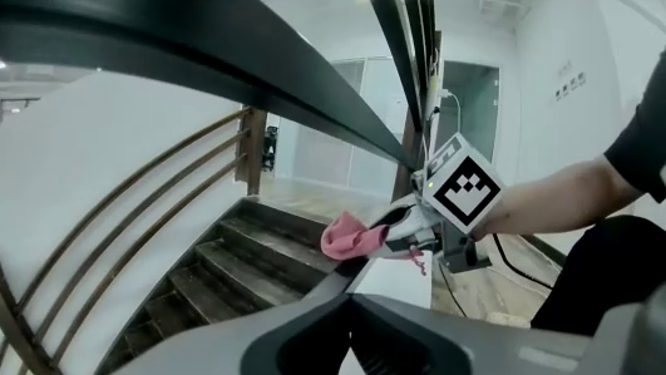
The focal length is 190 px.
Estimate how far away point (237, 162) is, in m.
1.312
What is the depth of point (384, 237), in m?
0.217
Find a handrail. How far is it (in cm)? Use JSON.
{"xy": [228, 168], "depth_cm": 126.2}
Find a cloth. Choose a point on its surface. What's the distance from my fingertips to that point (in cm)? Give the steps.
Where the fingertips would meet: at (361, 291), depth ≈ 11.0 cm
Cloth: at (345, 240), depth ≈ 23.0 cm
Forward = object depth − fingertip depth = 23.0 − 11.0 = 12.0 cm
Right of the fingertips ≈ -1.1 cm
Down from the fingertips ≈ -0.9 cm
Straight-line distance = √(forward² + right² + down²) = √(12.0² + (-1.1)² + (-0.9)²) = 12.1 cm
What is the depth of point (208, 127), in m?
1.039
